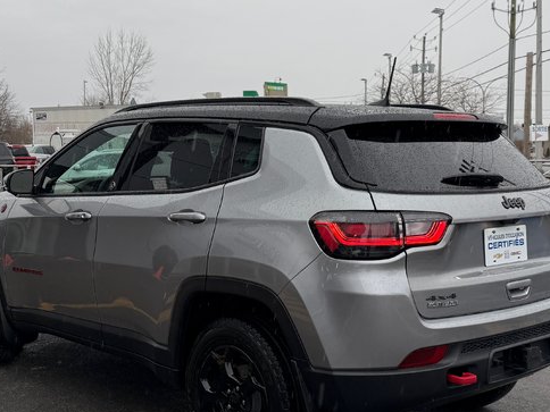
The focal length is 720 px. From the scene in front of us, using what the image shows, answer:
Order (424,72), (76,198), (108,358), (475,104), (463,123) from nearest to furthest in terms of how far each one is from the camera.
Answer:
1. (463,123)
2. (76,198)
3. (108,358)
4. (424,72)
5. (475,104)

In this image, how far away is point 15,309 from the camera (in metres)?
4.63

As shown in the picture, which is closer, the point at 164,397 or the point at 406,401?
the point at 406,401

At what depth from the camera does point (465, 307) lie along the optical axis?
3.00m

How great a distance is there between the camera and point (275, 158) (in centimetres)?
317

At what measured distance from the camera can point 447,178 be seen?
3.14m

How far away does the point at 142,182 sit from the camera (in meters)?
3.79

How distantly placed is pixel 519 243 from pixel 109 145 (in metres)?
2.28

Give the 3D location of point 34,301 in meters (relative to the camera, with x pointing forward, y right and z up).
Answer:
(4.43, -1.48, -0.58)

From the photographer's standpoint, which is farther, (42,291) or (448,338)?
(42,291)

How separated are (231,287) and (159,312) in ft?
1.85

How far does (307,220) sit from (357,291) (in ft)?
1.13

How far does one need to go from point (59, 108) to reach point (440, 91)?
1089 inches

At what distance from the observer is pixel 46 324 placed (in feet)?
14.4

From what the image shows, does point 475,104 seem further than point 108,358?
Yes

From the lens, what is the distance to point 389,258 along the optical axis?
284 centimetres

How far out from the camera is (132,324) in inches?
147

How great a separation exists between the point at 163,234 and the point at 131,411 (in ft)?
4.22

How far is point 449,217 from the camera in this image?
117 inches

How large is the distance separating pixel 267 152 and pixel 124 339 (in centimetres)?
135

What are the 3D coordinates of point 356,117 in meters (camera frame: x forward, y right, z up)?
(3.14, 0.35, 0.39)

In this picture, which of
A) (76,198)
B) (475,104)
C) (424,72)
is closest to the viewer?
(76,198)

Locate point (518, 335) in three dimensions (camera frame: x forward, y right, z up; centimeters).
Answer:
(322, 107, -57)
